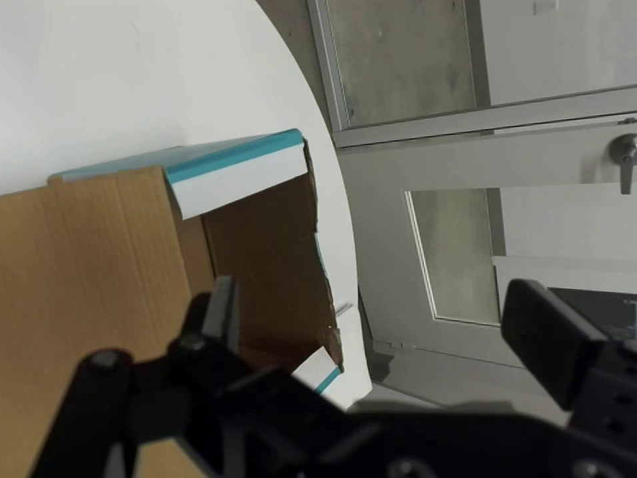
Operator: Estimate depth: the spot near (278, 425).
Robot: Around 3.3 inches
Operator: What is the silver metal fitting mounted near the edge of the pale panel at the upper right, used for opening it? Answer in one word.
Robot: Handle
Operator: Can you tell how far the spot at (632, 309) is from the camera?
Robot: Around 151.2 inches
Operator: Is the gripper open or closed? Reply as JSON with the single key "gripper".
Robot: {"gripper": "open"}
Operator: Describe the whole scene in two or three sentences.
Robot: A cardboard box with brown, white and teal surfaces sits open on a white table with a curved edge, with black gripper parts in the foreground. Beyond the table is a pale door with a glass pane and a metal handle, set beside more framed glass. The view is tilted, so the door appears turned on its side.
